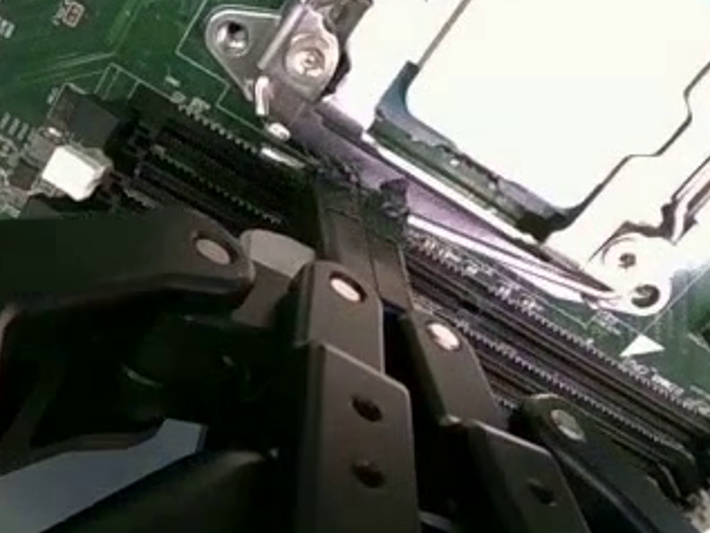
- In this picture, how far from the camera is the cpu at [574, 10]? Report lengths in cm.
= 14.4
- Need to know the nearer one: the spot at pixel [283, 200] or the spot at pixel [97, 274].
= spot at pixel [97, 274]
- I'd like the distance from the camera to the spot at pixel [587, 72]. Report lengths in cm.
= 15.0
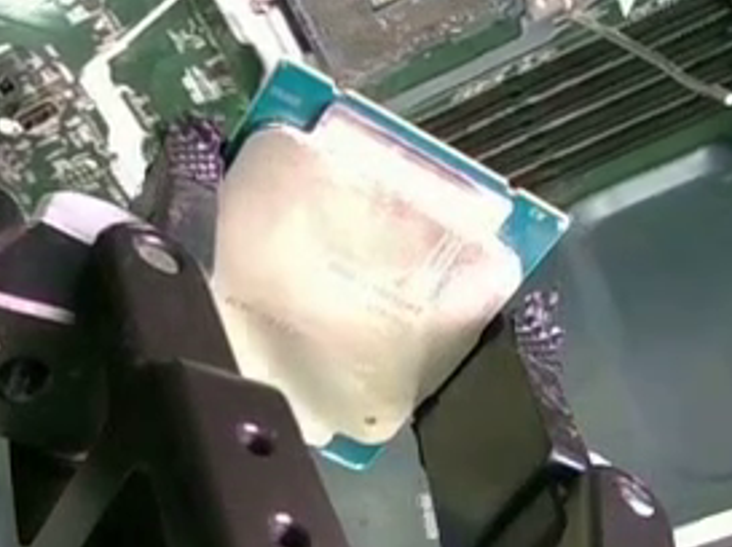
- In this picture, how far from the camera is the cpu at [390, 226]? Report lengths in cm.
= 14.1
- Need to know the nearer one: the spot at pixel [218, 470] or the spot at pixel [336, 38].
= spot at pixel [218, 470]
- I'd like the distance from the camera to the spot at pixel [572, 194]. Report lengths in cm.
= 34.1
